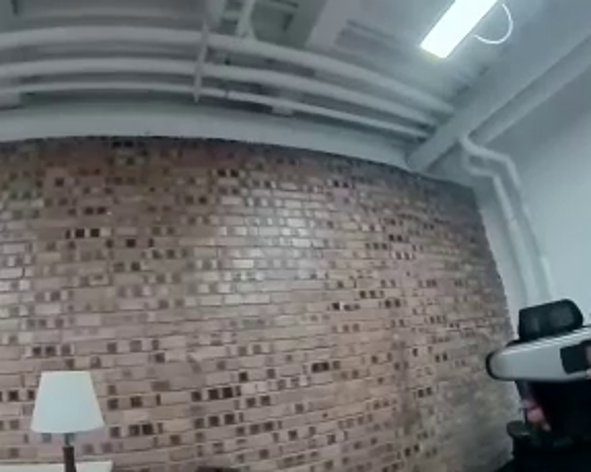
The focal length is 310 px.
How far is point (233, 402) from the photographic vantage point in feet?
3.912

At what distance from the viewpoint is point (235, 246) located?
1540 millimetres

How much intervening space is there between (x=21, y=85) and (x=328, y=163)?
1825 millimetres

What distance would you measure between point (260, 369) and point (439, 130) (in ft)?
6.993

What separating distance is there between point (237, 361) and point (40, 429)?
2.873 feet

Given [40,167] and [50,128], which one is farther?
[50,128]

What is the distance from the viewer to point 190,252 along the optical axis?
1.417 m

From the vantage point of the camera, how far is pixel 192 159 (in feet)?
5.469

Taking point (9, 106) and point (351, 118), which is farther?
point (351, 118)

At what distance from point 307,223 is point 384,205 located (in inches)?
26.27

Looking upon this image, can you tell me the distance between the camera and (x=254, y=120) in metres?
2.005

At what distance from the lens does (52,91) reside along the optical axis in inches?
58.05

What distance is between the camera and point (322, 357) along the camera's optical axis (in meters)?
1.487

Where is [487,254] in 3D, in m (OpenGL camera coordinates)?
(1.639, -0.095, -2.614)

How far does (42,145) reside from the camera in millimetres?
1322

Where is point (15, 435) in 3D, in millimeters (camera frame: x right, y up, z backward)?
(-1068, -741, -712)

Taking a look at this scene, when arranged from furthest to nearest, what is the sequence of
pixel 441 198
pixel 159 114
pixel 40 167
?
pixel 441 198, pixel 159 114, pixel 40 167

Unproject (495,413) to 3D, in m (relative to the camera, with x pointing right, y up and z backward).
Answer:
(1.538, -1.174, -1.952)

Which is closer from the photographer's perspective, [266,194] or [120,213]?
[120,213]

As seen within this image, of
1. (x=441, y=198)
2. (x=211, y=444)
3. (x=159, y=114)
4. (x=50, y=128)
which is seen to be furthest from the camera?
(x=441, y=198)

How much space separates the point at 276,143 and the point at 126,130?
35.29 inches

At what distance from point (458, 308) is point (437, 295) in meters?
0.224

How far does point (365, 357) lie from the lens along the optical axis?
160.5 cm
